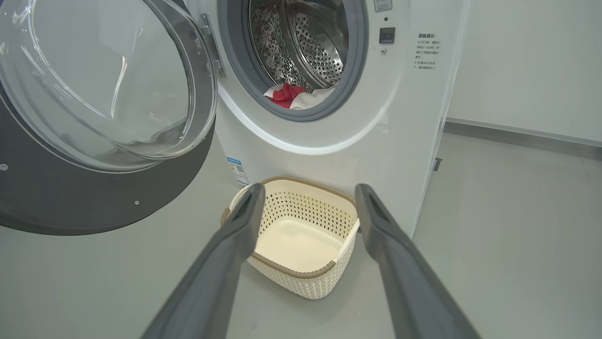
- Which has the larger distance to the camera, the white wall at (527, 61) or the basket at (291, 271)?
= white wall
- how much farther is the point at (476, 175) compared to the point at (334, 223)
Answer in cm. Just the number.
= 16.3
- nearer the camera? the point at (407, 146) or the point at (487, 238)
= point at (407, 146)
